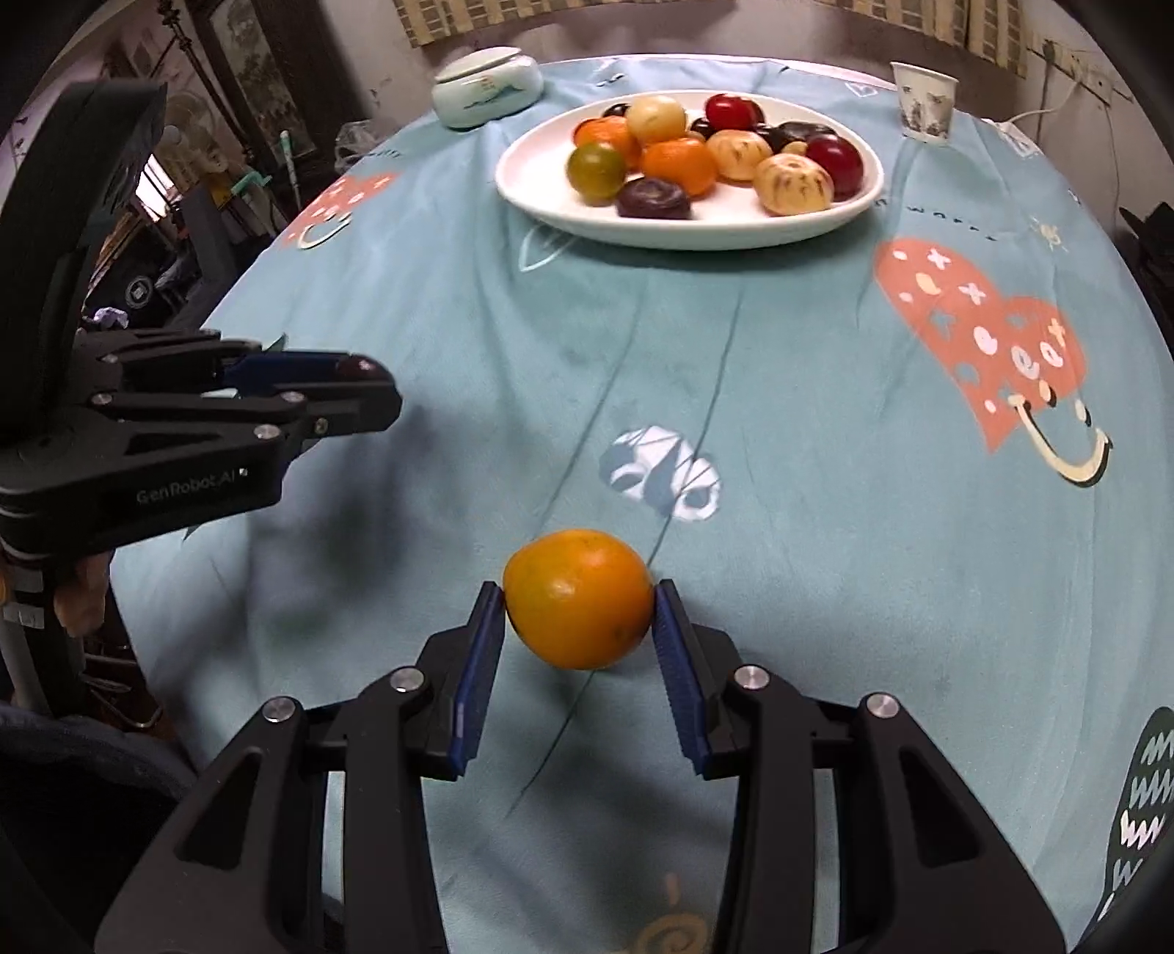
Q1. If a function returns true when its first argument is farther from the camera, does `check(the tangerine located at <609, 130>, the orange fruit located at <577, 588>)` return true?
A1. Yes.

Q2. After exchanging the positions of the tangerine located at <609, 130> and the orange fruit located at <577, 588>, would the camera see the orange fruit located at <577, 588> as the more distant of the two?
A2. Yes.

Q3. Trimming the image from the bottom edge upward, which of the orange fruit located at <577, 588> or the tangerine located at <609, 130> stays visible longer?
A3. The tangerine.

